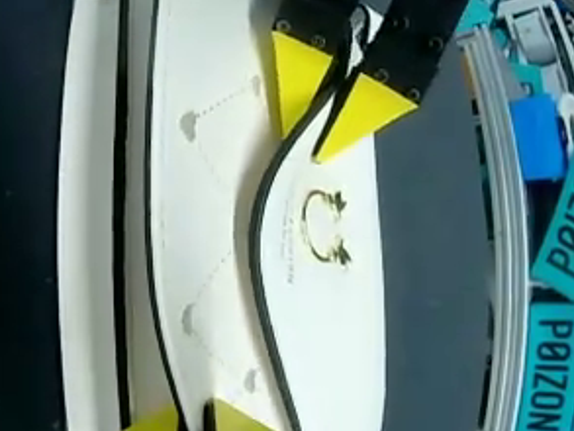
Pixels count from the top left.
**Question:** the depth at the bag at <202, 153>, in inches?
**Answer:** 4.1 in.

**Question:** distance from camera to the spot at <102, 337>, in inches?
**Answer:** 4.6 in.

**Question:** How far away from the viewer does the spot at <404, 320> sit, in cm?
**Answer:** 28.0 cm.

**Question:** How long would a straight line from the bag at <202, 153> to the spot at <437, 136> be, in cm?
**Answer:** 32.0 cm.

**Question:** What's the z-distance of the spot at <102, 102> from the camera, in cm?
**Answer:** 12.6 cm.

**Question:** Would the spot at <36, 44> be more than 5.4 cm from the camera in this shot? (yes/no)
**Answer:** Yes.

